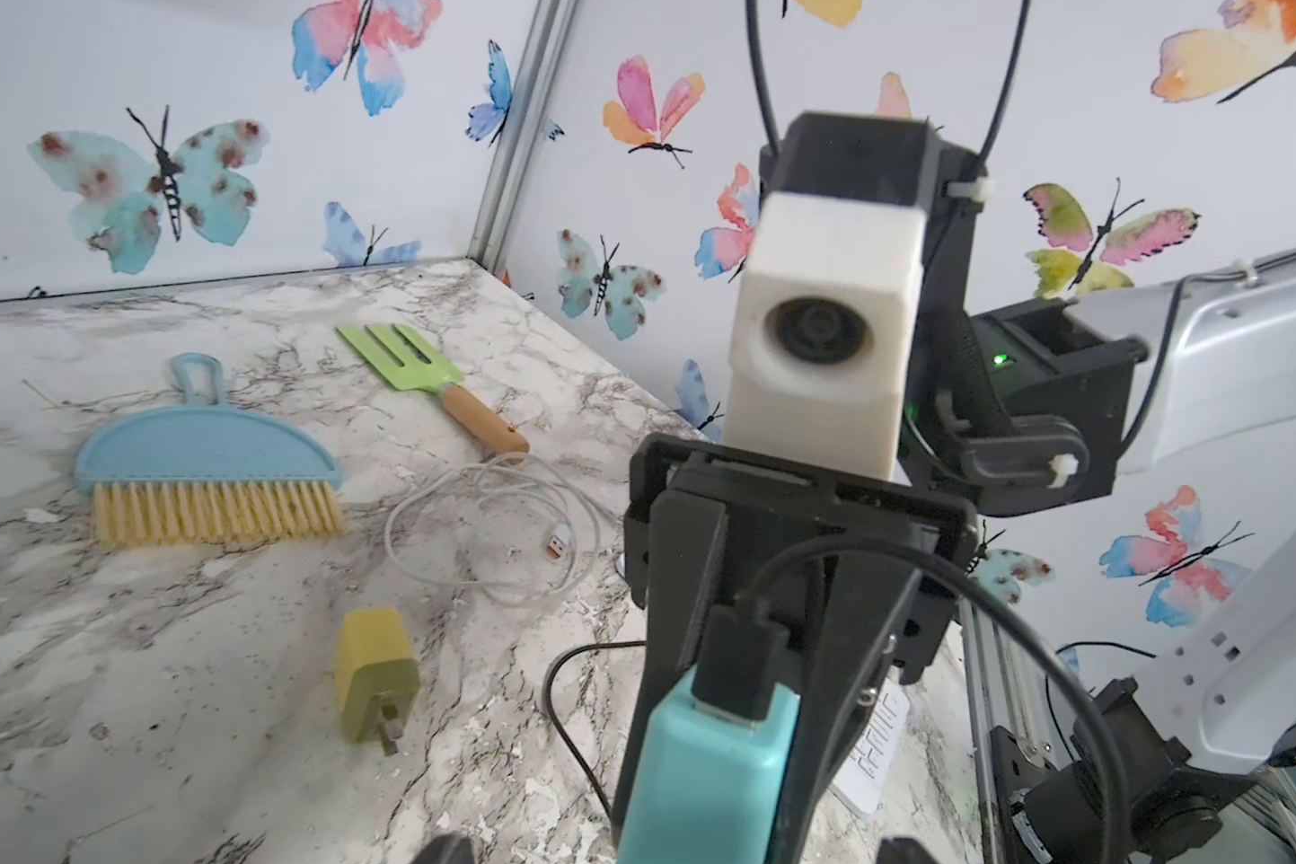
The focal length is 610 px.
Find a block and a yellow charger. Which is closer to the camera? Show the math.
Block: pixel (699, 828), depth ≈ 10.2 cm
Yellow charger: pixel (374, 674), depth ≈ 27.8 cm
Compare the depths: 10.2 < 27.8
Answer: block
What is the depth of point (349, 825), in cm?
26.6
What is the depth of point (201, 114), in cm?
42.9
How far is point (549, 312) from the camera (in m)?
0.818
